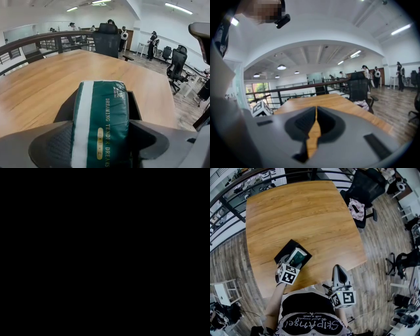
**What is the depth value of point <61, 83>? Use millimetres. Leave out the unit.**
306

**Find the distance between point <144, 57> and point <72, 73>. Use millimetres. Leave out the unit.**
4695

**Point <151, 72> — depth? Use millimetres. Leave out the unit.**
527

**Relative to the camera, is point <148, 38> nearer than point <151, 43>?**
No.

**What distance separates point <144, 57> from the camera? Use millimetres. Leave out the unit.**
4038

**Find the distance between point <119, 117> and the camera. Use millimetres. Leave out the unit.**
69

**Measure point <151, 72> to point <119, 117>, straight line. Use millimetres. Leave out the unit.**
590

